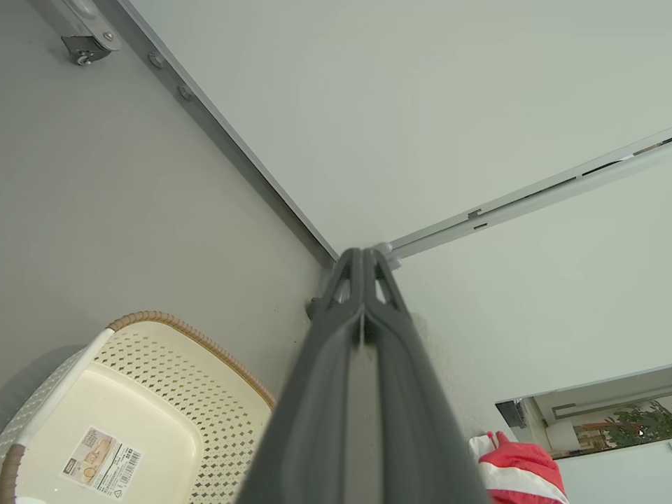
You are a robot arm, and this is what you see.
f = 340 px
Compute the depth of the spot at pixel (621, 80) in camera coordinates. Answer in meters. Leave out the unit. 0.623
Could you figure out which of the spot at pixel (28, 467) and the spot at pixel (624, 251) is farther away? spot at pixel (624, 251)
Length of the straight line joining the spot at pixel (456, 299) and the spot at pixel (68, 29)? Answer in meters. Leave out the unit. 1.111
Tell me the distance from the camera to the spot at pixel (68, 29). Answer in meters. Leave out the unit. 0.559
